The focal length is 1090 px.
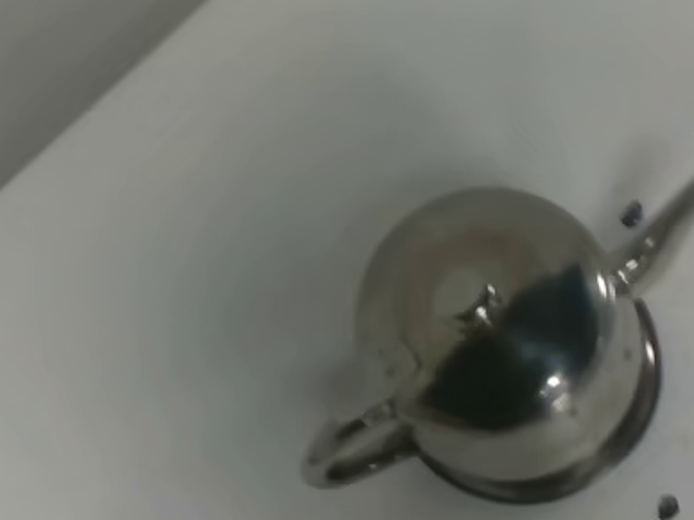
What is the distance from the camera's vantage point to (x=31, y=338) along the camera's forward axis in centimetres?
44.6

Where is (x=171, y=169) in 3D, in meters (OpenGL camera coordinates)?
(-0.072, 0.037, -0.450)

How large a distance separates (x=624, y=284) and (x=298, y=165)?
13.7cm

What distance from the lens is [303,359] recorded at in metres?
0.407

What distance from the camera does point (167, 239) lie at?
1.446ft

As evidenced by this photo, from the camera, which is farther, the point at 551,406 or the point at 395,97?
the point at 395,97

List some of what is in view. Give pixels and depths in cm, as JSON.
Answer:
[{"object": "teapot", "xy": [504, 339], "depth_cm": 28.7}]

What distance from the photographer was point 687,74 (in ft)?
1.299

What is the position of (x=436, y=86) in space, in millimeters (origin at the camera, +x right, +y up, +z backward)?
(35, 67, -425)

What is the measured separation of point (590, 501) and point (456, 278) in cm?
11.3

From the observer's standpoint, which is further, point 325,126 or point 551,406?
point 325,126

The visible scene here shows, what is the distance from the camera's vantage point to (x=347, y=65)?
440 mm

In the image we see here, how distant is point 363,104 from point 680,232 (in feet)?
0.435

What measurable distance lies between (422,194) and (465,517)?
12.1 cm

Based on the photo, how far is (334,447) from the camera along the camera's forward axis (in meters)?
0.389

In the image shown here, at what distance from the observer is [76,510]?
0.417 metres

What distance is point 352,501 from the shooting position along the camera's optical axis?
0.385 meters

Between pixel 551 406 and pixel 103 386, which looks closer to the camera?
pixel 551 406
